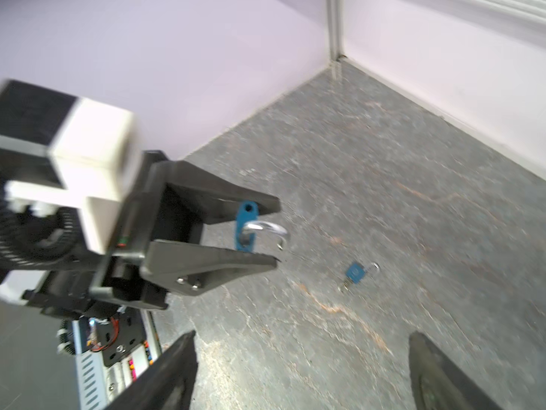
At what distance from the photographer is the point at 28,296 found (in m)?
0.37

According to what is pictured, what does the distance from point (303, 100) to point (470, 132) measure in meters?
0.40

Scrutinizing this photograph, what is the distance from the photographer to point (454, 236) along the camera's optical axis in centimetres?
39.9

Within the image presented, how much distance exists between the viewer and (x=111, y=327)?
0.48m

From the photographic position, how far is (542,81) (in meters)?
0.37

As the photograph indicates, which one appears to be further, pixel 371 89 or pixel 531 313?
pixel 371 89

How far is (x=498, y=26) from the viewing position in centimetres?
38.8

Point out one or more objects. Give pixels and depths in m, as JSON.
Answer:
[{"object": "key", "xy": [345, 286], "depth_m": 0.411}]

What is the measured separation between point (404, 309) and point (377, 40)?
1.984 ft

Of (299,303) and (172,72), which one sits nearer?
(299,303)

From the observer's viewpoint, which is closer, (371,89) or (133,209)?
(133,209)

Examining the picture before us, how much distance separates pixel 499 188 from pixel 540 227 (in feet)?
0.28

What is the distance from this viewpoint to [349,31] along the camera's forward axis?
2.278 feet

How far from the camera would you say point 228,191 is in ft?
0.62

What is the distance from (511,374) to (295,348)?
0.947 ft

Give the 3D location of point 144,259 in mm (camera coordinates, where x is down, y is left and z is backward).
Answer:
(30, 75, -161)

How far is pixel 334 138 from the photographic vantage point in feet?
1.91

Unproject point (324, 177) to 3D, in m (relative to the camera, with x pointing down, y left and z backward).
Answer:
(-0.055, -0.113, -0.532)
